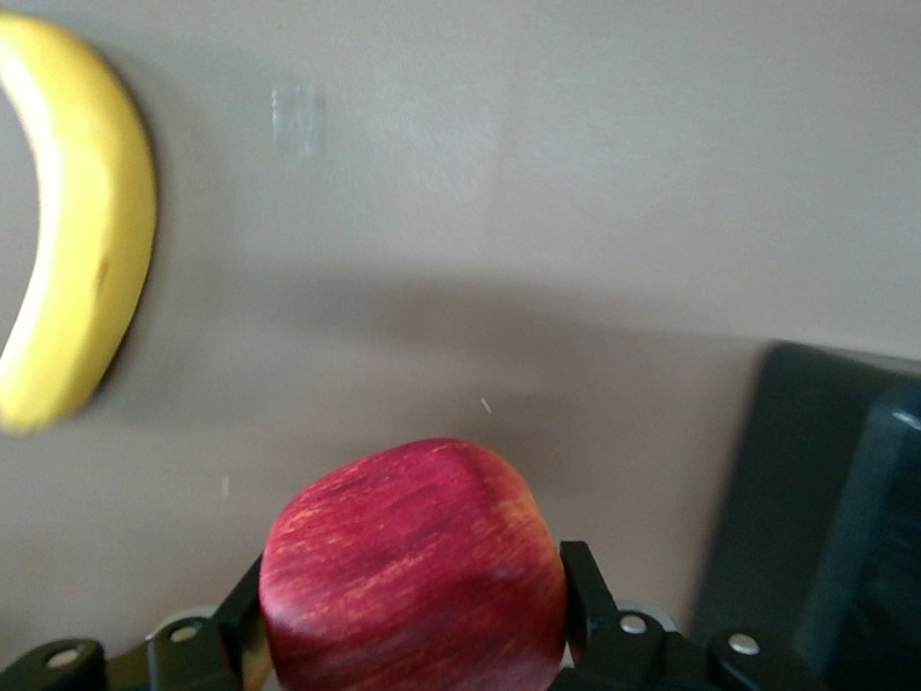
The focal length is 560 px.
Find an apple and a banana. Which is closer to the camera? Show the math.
Apple: pixel (413, 575), depth ≈ 12.1 cm
Banana: pixel (75, 108), depth ≈ 23.0 cm
Depths: 12.1 < 23.0
Closer to the camera: apple
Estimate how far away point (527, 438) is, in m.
0.290
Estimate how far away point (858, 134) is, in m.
0.251
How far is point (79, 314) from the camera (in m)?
0.248
